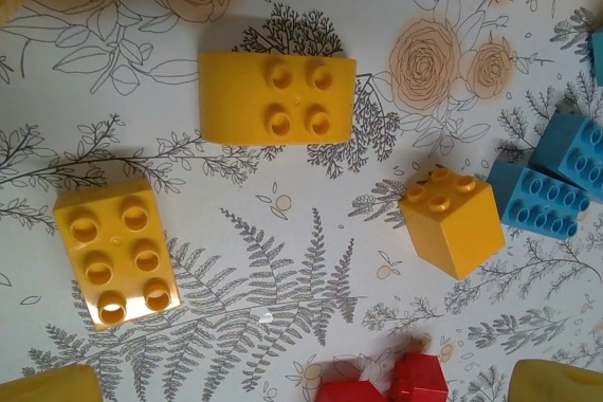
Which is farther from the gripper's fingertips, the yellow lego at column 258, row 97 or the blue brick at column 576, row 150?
The blue brick
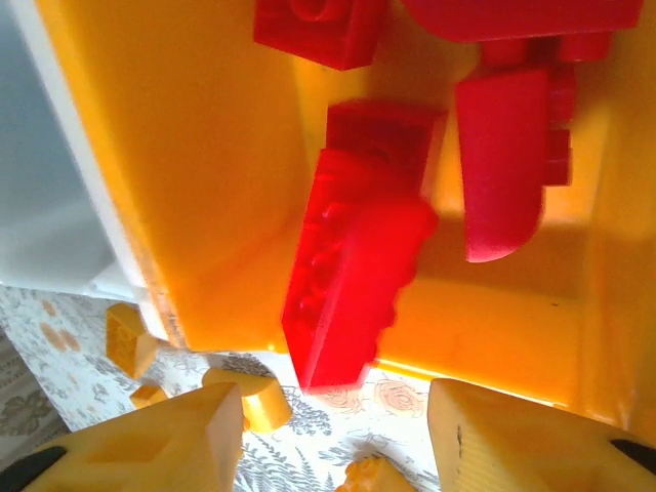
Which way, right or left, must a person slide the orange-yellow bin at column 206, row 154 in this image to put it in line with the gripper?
Right
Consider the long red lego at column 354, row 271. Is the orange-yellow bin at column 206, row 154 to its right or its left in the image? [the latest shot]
Left
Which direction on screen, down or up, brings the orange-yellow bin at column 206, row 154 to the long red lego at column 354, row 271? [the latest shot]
Down
